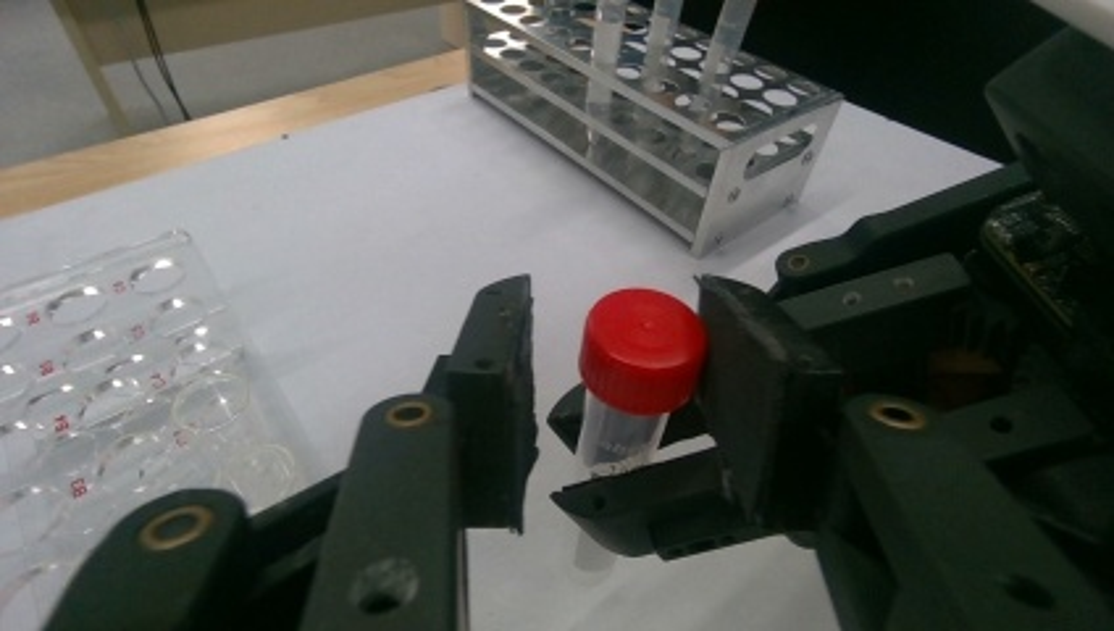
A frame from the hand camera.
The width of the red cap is 2 centimetres.
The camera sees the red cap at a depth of 9 centimetres.
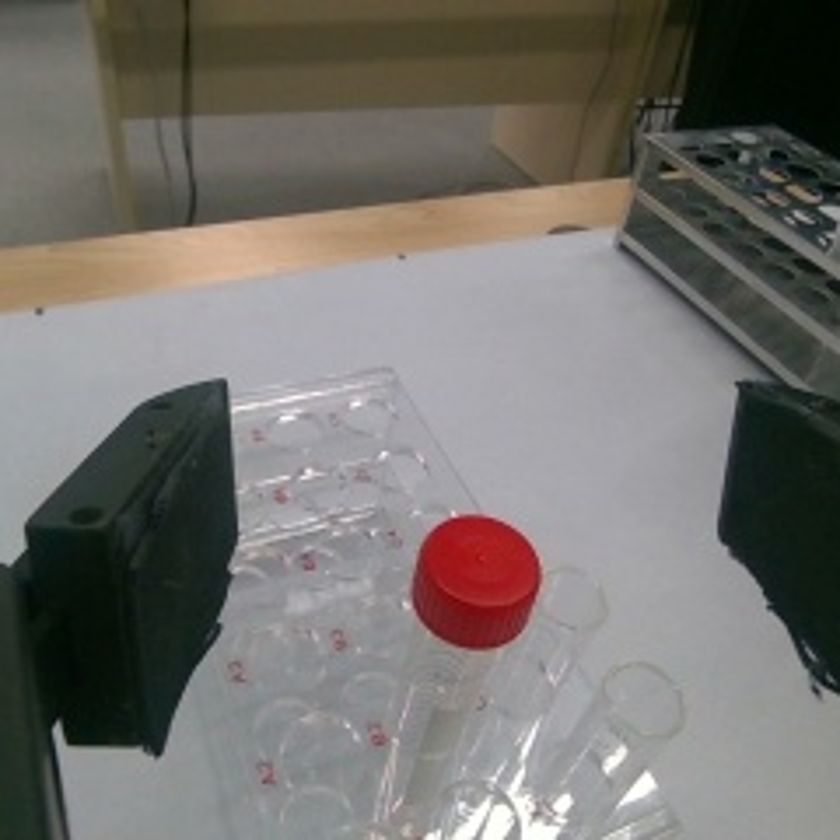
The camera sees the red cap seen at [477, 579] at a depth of 12 centimetres.
